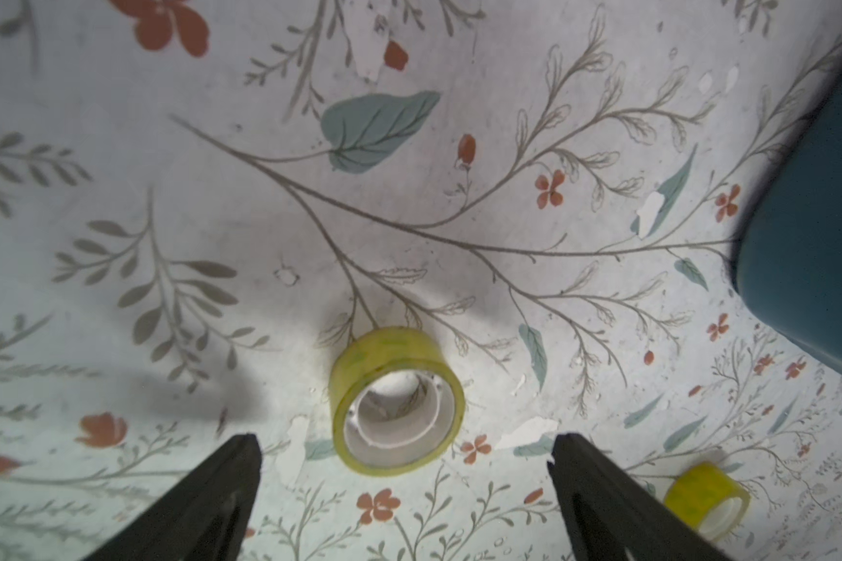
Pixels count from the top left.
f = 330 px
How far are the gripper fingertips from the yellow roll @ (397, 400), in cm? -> 2.5 cm
